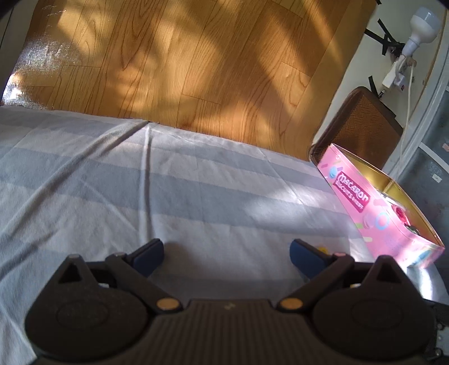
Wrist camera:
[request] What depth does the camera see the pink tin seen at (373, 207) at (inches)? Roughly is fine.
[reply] 11 in.
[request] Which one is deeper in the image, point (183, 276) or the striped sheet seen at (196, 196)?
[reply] The striped sheet seen at (196, 196).
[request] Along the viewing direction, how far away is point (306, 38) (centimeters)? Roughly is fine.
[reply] 34 cm.
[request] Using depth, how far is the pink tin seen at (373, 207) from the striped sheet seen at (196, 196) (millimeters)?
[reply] 282 mm.
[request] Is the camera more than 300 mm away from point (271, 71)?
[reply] Yes.
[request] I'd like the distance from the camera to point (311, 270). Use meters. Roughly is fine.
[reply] 0.11 m.
